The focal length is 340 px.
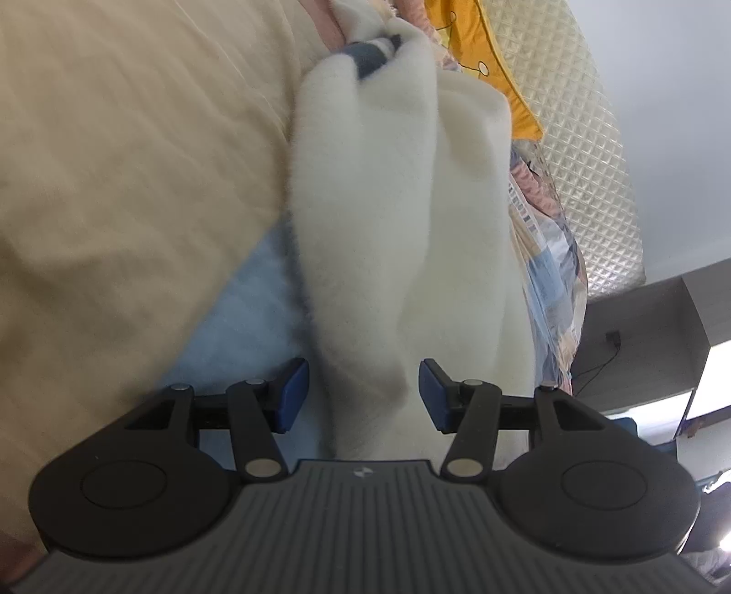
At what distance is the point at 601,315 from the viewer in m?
1.497

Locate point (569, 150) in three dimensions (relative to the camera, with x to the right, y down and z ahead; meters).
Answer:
(0.746, -0.500, 1.043)

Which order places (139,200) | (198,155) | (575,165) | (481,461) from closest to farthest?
(481,461) < (139,200) < (198,155) < (575,165)

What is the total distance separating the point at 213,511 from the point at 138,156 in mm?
143

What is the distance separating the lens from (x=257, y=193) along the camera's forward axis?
175 mm

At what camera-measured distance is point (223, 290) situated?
144mm

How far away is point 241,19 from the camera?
192mm

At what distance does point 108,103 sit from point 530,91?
1237 mm

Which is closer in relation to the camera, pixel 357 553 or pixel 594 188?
pixel 357 553

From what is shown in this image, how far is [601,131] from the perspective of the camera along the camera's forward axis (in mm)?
958

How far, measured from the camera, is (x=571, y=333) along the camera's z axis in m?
1.000

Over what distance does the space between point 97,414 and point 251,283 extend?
0.093 m

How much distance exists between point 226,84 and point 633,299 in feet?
6.208

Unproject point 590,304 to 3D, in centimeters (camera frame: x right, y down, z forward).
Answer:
(112.0, 9.5, 147.4)

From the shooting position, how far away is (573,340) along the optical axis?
3.339 feet

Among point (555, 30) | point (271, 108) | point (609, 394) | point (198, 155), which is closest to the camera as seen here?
point (198, 155)

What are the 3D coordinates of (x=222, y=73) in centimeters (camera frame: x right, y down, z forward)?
(-9.0, -13.1, 16.9)

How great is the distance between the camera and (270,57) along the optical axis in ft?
0.696

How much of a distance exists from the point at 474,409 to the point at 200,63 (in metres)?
0.221

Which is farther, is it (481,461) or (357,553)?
(481,461)

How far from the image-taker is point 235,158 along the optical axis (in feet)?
0.546

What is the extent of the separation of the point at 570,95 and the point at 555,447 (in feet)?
4.247

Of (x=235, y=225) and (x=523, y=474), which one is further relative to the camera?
(x=235, y=225)
